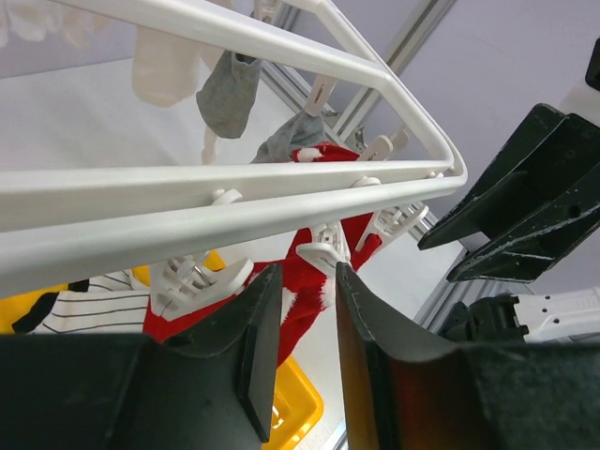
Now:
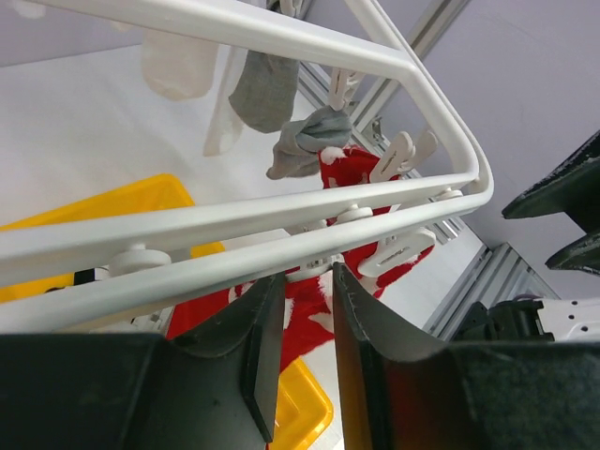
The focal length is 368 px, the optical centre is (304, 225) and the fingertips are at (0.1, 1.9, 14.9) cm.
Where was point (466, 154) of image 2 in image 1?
[441, 146]
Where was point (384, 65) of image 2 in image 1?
[361, 73]
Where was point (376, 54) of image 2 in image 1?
[352, 63]
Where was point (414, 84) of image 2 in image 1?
[390, 91]
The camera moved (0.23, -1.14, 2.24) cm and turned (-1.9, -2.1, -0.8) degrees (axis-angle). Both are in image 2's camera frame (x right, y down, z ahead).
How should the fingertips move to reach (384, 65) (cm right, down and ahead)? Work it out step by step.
Same point in image 1: (361, 73)
Lens distortion: small
Corrected for the turn = (361, 73) rotated by (1.9, 2.1, 0.8) degrees = (378, 58)
Parallax in y = 58 - 65 = -7 px, too small to triangulate
Depth by eye ~ 19.7 cm
Right of the camera = (x - centre x) * depth / focal length = (384 - 304) * 19.7 / 368 = 4.3 cm
Down from the camera = (y - centre y) * depth / focal length = (65 - 225) * 19.7 / 368 = -8.6 cm
Offset = (right, down, depth) - fingertips = (4.3, -8.6, 19.7) - (0.1, 1.9, 14.9) = (4.2, -10.5, 4.8) cm
Would closing now pinch that exact spot? no
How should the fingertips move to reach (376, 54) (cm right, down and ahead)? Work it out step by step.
Same point in image 1: (352, 63)
Lens distortion: small
Corrected for the turn = (352, 63) rotated by (1.9, 2.1, 0.8) degrees = (369, 48)
Parallax in x = 369 - 376 = -7 px, too small to triangulate
Depth by eye ~ 18.8 cm
Right of the camera = (x - centre x) * depth / focal length = (376 - 304) * 18.8 / 368 = 3.7 cm
Down from the camera = (y - centre y) * depth / focal length = (54 - 225) * 18.8 / 368 = -8.7 cm
Offset = (right, down, depth) - fingertips = (3.7, -8.7, 18.8) - (0.1, 1.9, 14.9) = (3.6, -10.6, 3.9) cm
Would closing now pinch that exact spot? no
